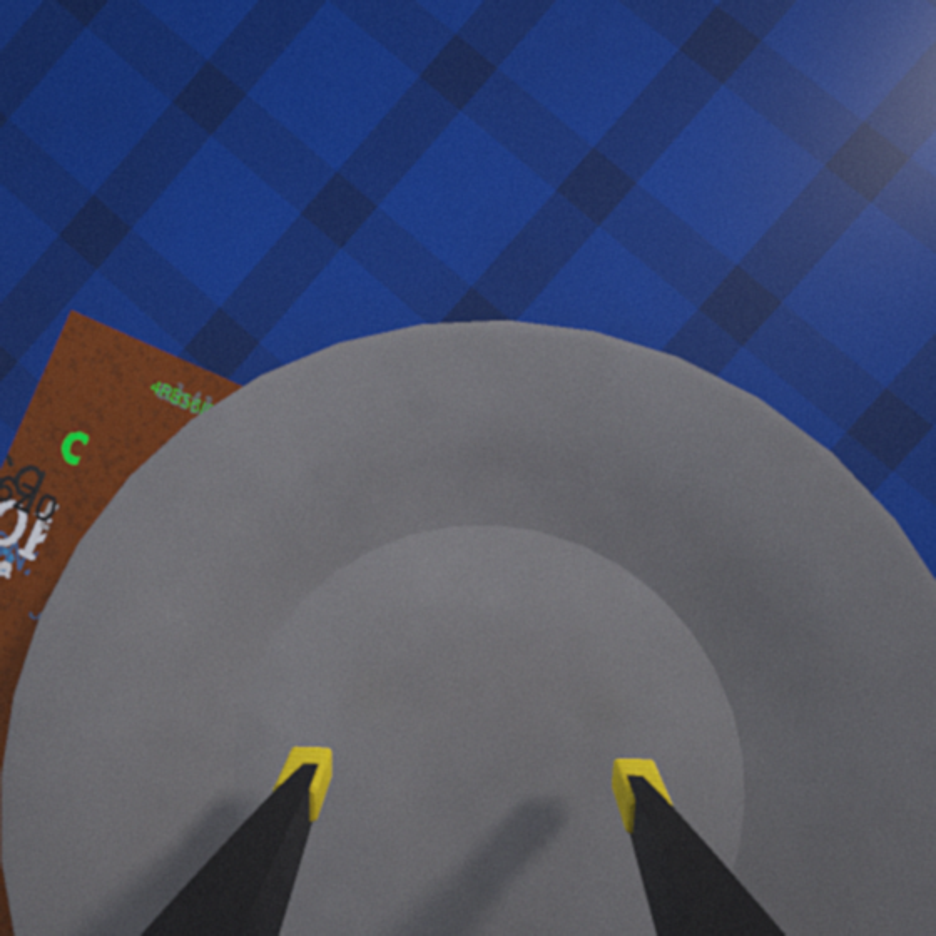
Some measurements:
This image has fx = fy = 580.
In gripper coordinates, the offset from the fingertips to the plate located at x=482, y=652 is 0 in right, 1 in up and 1 in forward.
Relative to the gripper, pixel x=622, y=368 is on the right.
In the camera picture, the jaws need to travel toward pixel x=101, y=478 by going up.
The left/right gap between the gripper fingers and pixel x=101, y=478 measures 4 in left.
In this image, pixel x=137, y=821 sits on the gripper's left.
